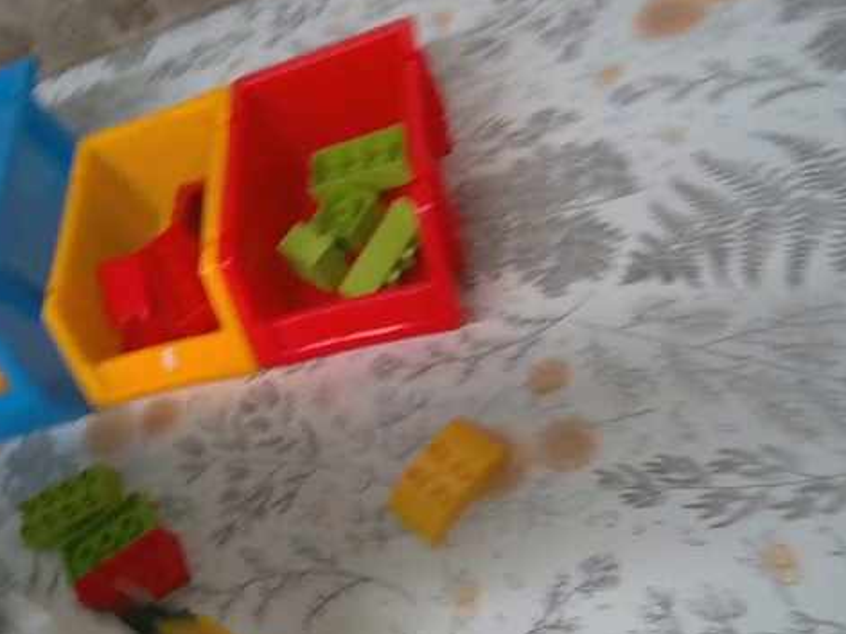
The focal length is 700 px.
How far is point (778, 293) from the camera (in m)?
0.340
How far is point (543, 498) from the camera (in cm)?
34.5
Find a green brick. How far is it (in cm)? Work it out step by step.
Location: (63, 505)
Opposite edges: (22, 533), (121, 482)
Span in pixels = sqrt((121 - 22)^2 + (533 - 482)^2) = 111 px
Actual span ≈ 6.9 cm
Depth = focal length * actual span / span in pixels = 700 * 6.9 / 111 = 43.5 cm
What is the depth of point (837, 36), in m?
0.381
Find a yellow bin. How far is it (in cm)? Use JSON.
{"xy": [132, 164], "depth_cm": 47.8}
